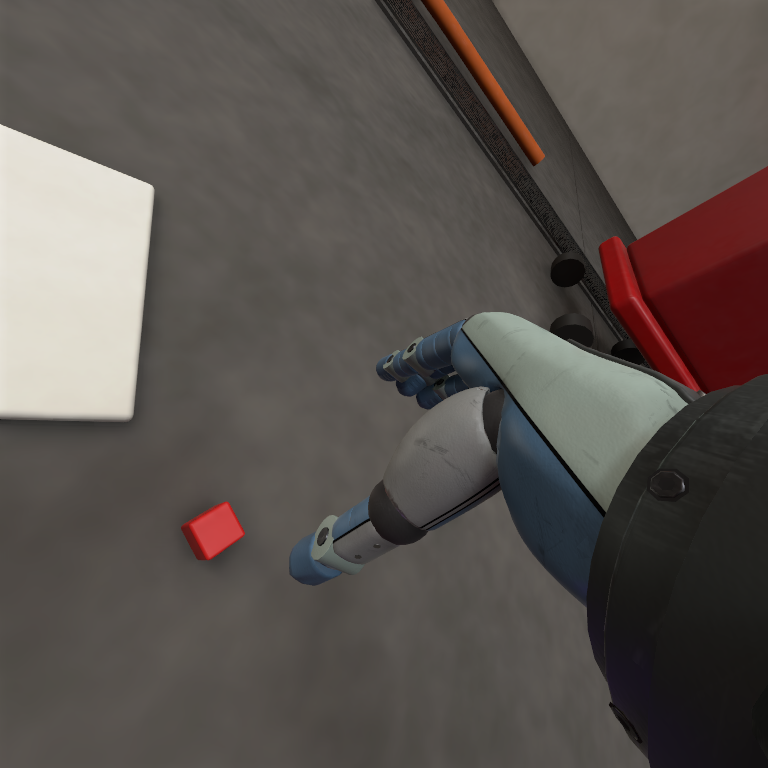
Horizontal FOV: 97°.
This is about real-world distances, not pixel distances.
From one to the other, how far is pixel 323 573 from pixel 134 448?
10.95 inches

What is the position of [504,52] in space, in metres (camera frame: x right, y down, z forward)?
(1.120, -3.081, 3.141)

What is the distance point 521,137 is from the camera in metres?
1.766

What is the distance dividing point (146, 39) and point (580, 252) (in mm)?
1951

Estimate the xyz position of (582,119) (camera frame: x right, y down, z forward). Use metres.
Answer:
(2.809, -3.743, 4.782)

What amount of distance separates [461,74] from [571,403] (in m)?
2.068

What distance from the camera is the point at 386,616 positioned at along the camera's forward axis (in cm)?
39.3

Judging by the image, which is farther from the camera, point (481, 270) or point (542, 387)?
point (481, 270)

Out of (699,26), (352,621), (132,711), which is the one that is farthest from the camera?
(699,26)

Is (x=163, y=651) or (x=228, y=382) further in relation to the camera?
(x=228, y=382)

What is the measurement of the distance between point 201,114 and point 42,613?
1.990 ft

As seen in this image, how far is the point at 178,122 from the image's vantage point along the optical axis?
458mm

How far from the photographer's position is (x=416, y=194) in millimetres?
850

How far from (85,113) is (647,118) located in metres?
6.591

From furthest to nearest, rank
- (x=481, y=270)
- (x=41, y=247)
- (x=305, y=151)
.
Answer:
1. (x=481, y=270)
2. (x=305, y=151)
3. (x=41, y=247)

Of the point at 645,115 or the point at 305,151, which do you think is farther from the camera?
the point at 645,115

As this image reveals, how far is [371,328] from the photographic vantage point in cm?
55.8

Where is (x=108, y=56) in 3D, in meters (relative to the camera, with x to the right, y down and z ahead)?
(-0.347, -0.412, 0.426)

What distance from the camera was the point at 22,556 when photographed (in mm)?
236

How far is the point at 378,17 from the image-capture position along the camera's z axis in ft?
3.814

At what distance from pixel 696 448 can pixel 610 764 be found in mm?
859

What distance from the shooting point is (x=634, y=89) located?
14.517 feet

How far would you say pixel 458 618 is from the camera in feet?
1.503
